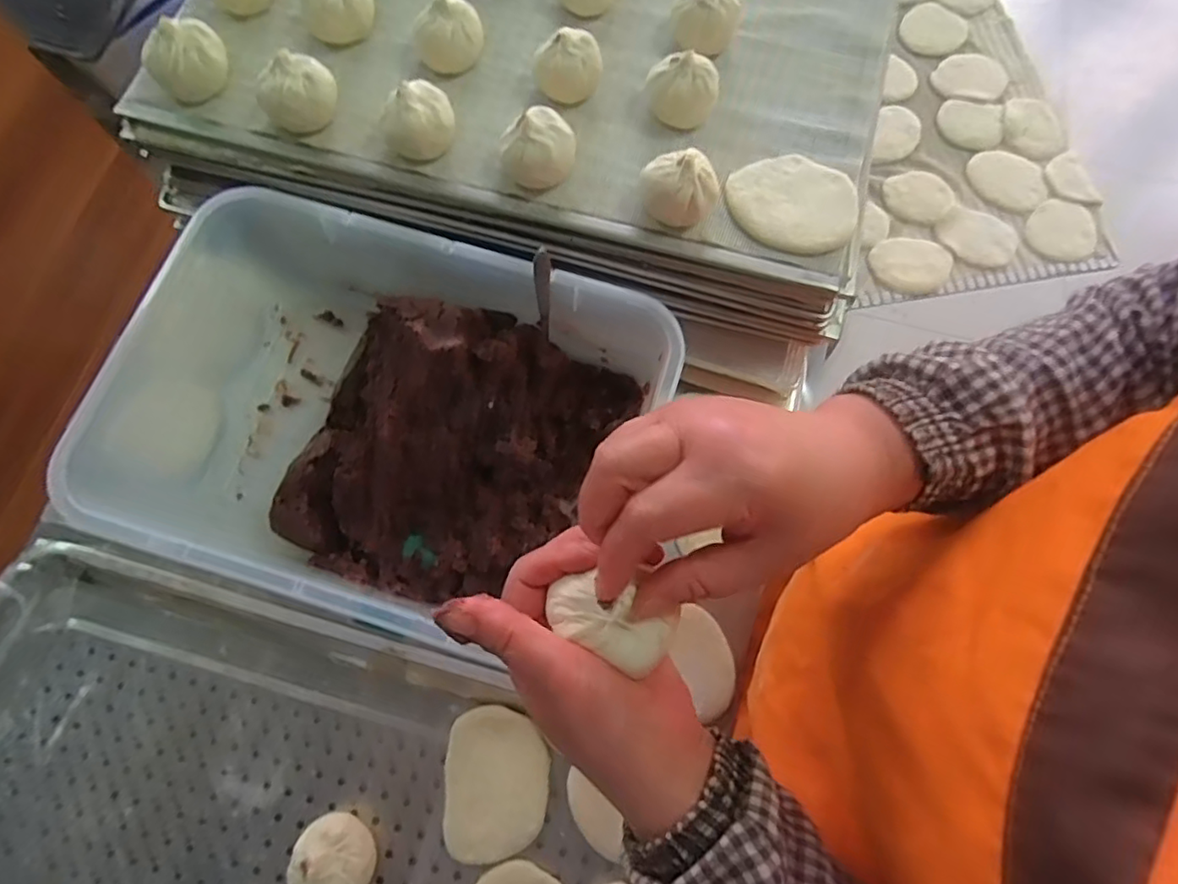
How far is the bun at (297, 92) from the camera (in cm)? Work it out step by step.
Endpoints: (296, 52), (296, 135)
Physical span ~ 6.4 cm
Span in the image = 135 - 52 = 83 px
Focal length ~ 620 px
Distance from the camera = focal length * physical span / span in the image = 620 * 6.4 / 83 = 47.8 cm
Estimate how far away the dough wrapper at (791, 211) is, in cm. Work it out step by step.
Endpoints: (726, 204), (858, 204)
Physical span ~ 10.2 cm
Span in the image = 858 - 726 = 132 px
Distance from the camera = focal length * physical span / span in the image = 620 * 10.2 / 132 = 47.9 cm
